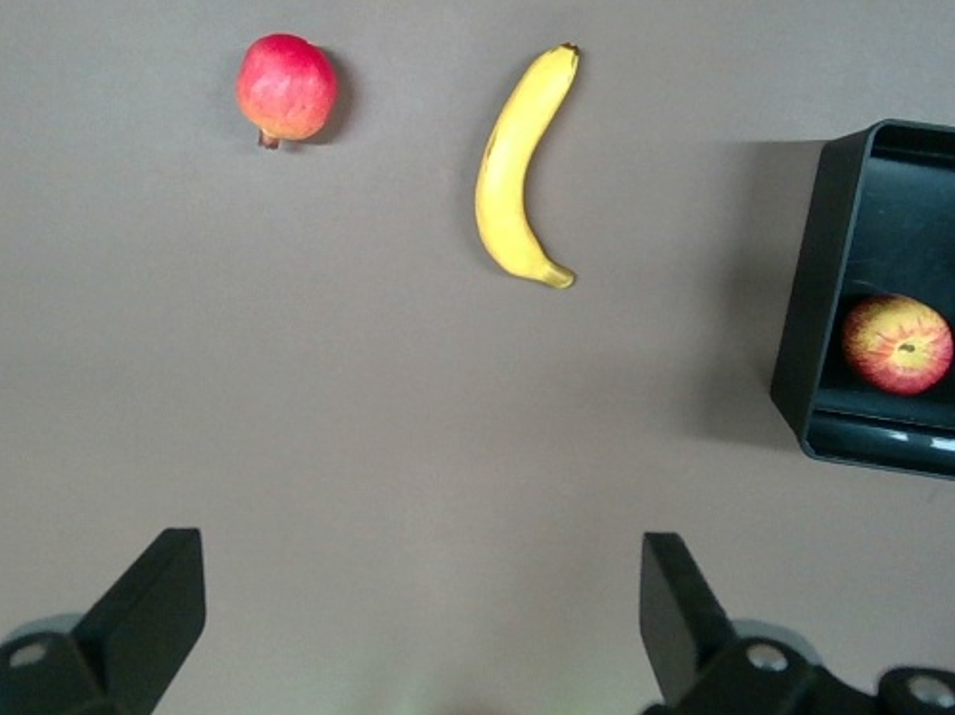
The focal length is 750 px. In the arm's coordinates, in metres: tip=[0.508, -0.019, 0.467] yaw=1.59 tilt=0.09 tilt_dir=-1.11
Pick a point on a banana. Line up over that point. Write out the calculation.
Banana: pixel (507, 232)
Where the gripper would land: (501, 292)
Offset right in the image ≈ 0.007 m
Offset up in the image ≈ 0.053 m
Image right, in the arm's axes = (cos(yaw), sin(yaw)) = (cos(1.59), sin(1.59)) = (-0.019, 1.000)
Image up, in the arm's axes = (-sin(yaw), cos(yaw)) = (-1.000, -0.019)
Move = offset right × image right + offset up × image up = 0.007 × (-0.019, 1.000) + 0.053 × (-1.000, -0.019) = (-0.053, 0.006) m
Goal = tip + move = (0.508, -0.019) + (-0.053, 0.006) = (0.455, -0.013) m
Distance to move = √((-0.053)² + 0.006²) = 0.053 m
Lined up to begin with (within 0.02 m)? 0.053 ≥ 0.02, so no
